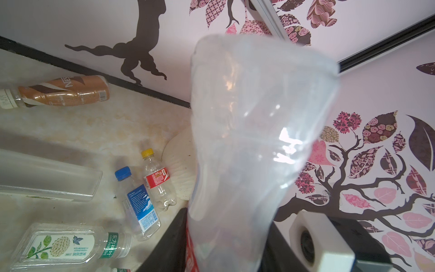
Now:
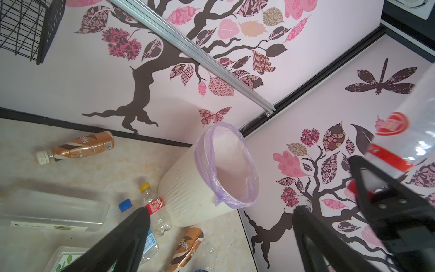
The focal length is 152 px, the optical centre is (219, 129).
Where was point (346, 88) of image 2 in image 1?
[418, 67]
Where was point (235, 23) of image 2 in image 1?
out of view
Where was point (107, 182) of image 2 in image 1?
[101, 141]
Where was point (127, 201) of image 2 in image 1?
[126, 168]
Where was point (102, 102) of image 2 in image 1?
[93, 32]
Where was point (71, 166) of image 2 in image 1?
[52, 117]
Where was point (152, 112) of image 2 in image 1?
[160, 60]
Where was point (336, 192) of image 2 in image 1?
[363, 189]
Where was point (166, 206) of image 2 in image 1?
[172, 178]
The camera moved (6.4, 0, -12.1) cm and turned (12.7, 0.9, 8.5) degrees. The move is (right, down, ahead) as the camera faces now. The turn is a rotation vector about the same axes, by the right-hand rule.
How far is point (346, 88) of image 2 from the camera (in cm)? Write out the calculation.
In image 1: (418, 67)
Lens distortion: small, but non-square pixels can throw off triangulation
Depth ~ 67.5 cm
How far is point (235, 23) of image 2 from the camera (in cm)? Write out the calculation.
In image 1: out of view, so can't triangulate
Depth ~ 43.9 cm
